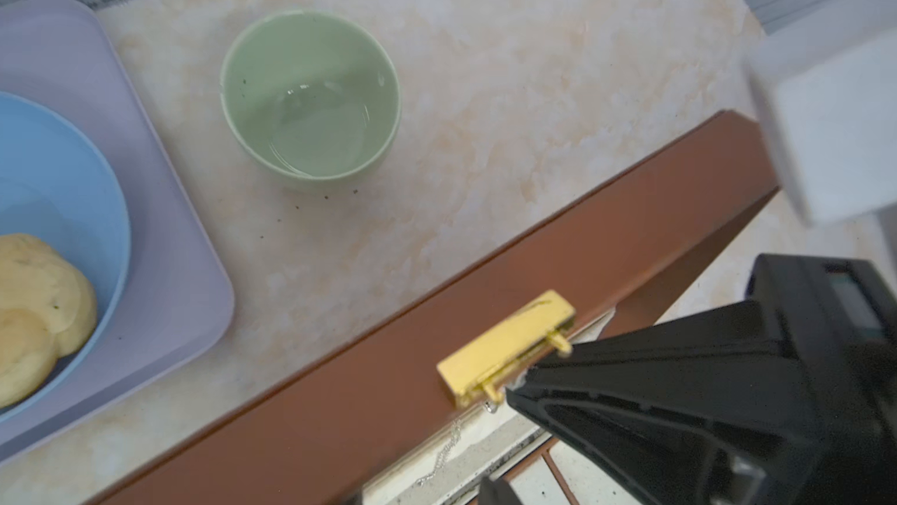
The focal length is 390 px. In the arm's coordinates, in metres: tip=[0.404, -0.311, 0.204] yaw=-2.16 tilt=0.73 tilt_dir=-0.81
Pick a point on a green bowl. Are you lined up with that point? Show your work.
Green bowl: pixel (308, 75)
Spot straight below the gripper: (353, 408)
Offset right in the picture ≈ -0.042 m
Offset up in the picture ≈ 0.215 m
Picture right, in the arm's axes = (cos(yaw), sin(yaw)) = (cos(-2.16), sin(-2.16)) = (-0.556, -0.831)
Picture up, in the arm's axes = (-sin(yaw), cos(yaw)) = (0.831, -0.556)
Move = offset right × picture right + offset up × picture up = -0.042 × (-0.556, -0.831) + 0.215 × (0.831, -0.556) = (0.202, -0.085) m
Goal = tip + move = (0.404, -0.311) + (0.202, -0.085) = (0.606, -0.396) m
Length of the move = √(0.202² + (-0.085)²) = 0.219 m
Lined up (within 0.02 m)? 0.219 ≥ 0.02, so no
